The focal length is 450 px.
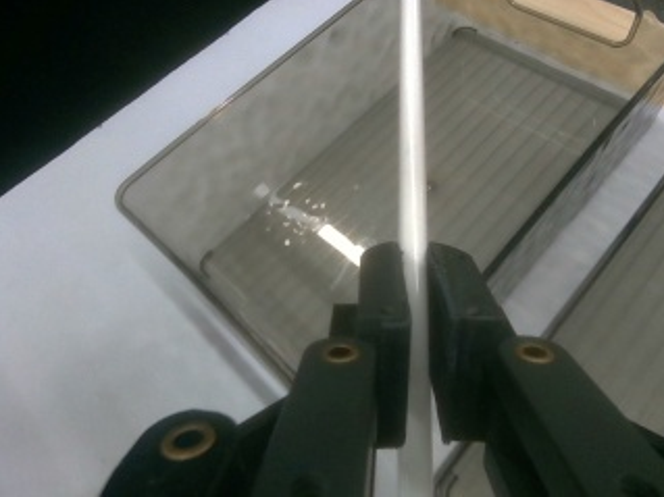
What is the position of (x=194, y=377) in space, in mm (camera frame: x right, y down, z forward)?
(-72, 68, 246)

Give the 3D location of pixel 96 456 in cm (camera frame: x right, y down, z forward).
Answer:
(-11.7, 10.5, 23.7)

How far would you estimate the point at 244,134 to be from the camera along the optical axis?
24.9cm

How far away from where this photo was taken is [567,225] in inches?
9.36

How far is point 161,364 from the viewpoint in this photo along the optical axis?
0.831ft

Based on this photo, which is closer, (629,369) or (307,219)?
(629,369)

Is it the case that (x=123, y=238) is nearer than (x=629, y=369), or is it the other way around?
(x=629, y=369)

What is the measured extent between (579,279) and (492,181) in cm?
7.4

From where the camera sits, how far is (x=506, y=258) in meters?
0.162

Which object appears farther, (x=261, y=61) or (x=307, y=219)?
(x=261, y=61)

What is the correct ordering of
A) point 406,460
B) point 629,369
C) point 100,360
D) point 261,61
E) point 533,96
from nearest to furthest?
point 406,460, point 629,369, point 100,360, point 533,96, point 261,61

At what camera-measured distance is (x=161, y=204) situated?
0.234 meters

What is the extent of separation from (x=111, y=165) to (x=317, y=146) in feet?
0.500

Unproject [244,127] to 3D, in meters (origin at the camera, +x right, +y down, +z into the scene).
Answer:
(-0.046, -0.065, 0.247)

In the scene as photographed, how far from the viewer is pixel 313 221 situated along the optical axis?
274mm

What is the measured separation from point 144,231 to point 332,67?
142 mm

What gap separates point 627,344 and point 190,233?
0.764ft

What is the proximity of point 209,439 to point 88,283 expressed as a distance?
0.271 m

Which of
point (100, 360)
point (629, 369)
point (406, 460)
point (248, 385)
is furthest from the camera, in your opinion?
point (100, 360)

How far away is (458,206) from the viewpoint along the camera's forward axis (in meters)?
0.257

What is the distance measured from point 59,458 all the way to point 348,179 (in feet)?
0.704

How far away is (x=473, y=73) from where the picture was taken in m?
0.303

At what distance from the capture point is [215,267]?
0.275 meters
